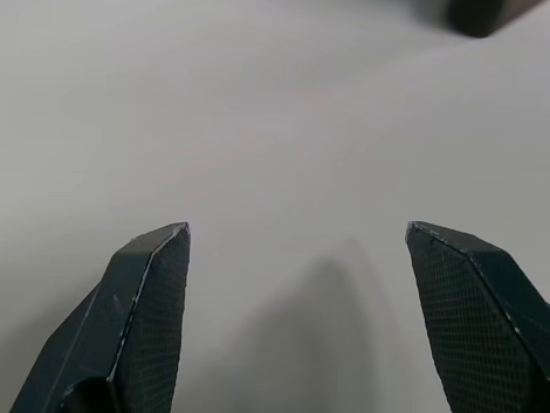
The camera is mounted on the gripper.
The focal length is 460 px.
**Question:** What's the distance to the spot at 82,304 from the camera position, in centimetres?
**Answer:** That's 6.8 centimetres.

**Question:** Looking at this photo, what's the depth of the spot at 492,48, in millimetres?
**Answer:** Depth: 183 millimetres.

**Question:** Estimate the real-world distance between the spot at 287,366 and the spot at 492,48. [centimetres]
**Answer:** approx 15.1 centimetres

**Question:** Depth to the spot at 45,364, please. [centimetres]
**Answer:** Roughly 6.0 centimetres from the viewpoint.

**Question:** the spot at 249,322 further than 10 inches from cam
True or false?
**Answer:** False.

